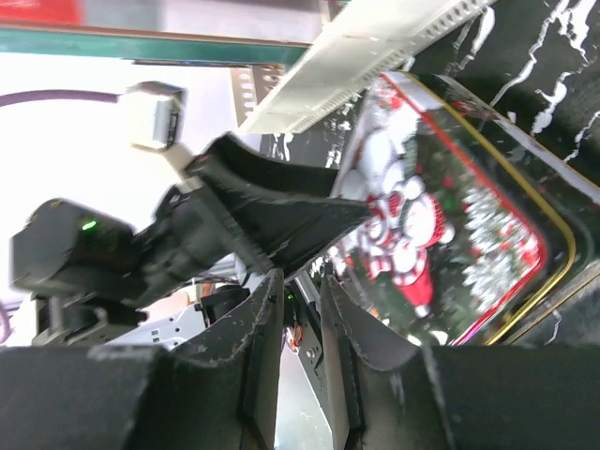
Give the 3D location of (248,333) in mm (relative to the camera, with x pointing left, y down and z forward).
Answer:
(12, 24, 83)

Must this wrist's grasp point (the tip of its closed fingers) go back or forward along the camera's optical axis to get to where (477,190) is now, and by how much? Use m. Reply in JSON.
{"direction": "forward", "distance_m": 0.033}

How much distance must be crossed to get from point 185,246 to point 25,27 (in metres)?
0.160

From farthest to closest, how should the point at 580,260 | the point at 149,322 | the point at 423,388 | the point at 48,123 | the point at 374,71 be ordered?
the point at 48,123, the point at 149,322, the point at 374,71, the point at 580,260, the point at 423,388

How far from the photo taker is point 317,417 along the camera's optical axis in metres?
0.586

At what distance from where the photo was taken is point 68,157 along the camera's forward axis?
596 millimetres

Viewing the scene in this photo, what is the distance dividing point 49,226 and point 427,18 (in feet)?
0.925

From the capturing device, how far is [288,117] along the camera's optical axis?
423 mm

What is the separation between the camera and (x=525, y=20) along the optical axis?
216mm

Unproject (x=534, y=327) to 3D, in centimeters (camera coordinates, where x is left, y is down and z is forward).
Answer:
(-15.1, 6.4, 23.7)

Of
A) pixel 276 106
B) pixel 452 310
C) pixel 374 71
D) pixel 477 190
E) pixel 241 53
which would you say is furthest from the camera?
pixel 276 106

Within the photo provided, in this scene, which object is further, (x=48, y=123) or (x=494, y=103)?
(x=48, y=123)

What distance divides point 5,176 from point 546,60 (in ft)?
2.351

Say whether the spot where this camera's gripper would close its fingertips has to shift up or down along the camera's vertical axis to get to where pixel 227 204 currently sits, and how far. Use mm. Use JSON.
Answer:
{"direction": "up", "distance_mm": 35}

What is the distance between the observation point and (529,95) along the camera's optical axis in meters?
0.220

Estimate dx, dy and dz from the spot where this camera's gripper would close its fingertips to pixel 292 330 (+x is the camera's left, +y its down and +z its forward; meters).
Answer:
(0.018, 0.148, 0.459)

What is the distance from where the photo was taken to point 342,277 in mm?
328

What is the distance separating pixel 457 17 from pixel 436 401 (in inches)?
11.08

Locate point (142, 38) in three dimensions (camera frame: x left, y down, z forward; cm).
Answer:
(10.4, -12.3, 23.5)

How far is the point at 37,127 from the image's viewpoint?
0.545m

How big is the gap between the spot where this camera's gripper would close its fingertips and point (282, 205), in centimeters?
10.6

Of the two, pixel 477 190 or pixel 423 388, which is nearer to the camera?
pixel 423 388

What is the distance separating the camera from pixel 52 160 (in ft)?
1.936

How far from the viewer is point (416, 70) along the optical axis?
29.9cm

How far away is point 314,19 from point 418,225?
0.512 feet

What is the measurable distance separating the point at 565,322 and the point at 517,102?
0.451ft

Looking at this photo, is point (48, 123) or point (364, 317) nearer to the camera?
point (364, 317)
